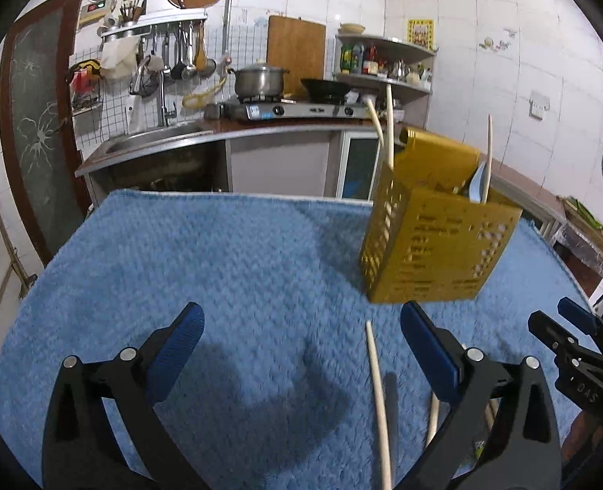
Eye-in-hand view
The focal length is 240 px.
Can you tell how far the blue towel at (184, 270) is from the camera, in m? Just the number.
0.254
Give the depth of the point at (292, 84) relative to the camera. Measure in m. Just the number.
1.315
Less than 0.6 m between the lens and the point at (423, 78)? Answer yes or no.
no
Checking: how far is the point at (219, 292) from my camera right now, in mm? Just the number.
235
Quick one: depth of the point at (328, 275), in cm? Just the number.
26.7
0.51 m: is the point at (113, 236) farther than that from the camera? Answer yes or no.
no
